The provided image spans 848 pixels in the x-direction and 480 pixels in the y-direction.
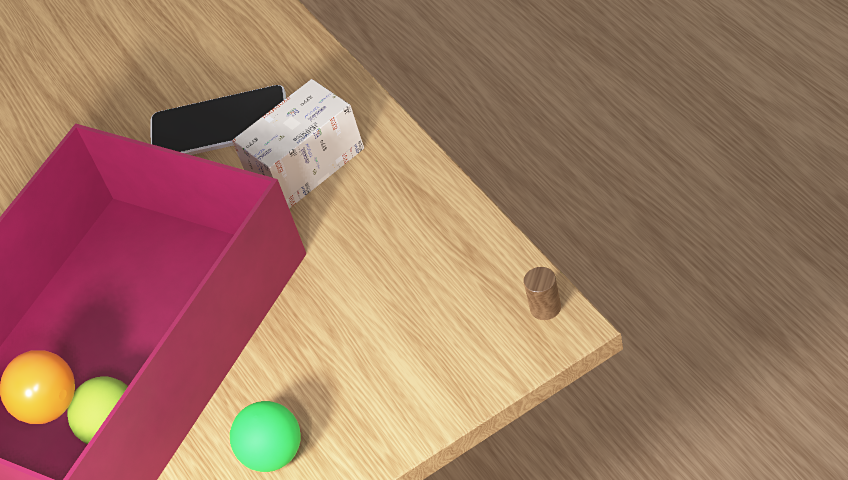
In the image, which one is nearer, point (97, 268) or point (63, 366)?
point (63, 366)

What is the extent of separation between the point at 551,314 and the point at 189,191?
41.4cm

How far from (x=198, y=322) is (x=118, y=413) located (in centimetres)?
12.8

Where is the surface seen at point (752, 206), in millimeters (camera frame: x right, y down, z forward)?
(514, -52, 2476)

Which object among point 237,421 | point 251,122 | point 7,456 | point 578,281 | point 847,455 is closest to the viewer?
point 237,421

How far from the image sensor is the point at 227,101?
183.6 centimetres

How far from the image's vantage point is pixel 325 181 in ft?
5.697

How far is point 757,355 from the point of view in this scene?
2299mm

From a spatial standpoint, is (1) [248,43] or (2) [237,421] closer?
(2) [237,421]

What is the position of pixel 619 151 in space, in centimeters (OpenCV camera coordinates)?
(32.2, -14.6, 260.2)

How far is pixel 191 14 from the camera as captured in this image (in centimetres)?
196.2

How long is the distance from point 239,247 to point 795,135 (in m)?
1.280

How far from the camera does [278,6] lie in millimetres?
1940

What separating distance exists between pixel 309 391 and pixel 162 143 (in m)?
0.408

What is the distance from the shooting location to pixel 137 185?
1.726 m

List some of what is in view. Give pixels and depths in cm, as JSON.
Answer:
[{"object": "cylinder", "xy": [542, 293], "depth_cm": 152.6}, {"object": "box", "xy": [301, 140], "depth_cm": 168.2}]

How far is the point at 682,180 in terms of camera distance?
8.322 feet

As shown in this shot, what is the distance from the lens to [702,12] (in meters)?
2.772
